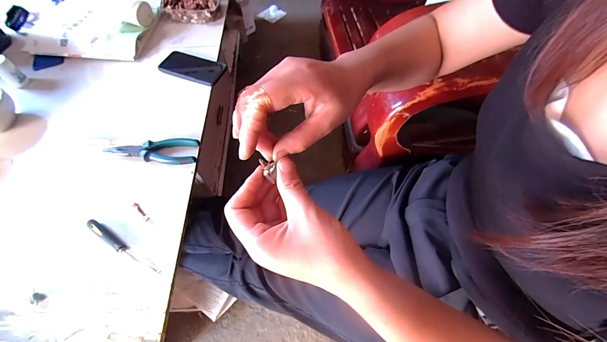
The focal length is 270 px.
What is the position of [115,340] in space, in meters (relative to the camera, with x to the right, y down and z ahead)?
(-0.263, 0.237, 0.370)

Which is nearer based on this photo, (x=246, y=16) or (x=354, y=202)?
(x=354, y=202)

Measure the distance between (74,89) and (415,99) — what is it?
74.2cm

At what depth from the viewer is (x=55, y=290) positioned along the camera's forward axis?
40.0cm

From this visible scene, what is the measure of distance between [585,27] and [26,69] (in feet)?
3.112

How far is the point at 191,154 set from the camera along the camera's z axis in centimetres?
51.9

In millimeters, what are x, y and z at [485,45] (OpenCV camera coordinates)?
(216, -149, 314)

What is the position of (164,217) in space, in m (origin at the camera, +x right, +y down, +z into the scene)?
(-0.242, 0.080, 0.460)

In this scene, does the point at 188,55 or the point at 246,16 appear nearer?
the point at 188,55

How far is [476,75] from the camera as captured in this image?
447mm

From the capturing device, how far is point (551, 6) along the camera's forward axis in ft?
0.716

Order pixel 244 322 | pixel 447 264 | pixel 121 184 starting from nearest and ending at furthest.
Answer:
pixel 447 264 < pixel 121 184 < pixel 244 322

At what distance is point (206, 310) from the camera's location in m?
0.667

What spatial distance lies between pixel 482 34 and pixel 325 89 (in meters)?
0.226

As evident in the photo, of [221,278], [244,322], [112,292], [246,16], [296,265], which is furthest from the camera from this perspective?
[246,16]

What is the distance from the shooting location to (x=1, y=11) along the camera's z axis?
697 mm

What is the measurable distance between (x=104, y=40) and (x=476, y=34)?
77.5 cm

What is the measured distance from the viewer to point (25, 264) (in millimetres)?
412

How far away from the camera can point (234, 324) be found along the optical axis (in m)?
0.761

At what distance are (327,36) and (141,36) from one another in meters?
0.705

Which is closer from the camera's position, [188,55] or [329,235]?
[329,235]

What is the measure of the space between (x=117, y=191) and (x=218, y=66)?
1.160ft

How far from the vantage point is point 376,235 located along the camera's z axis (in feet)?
1.599
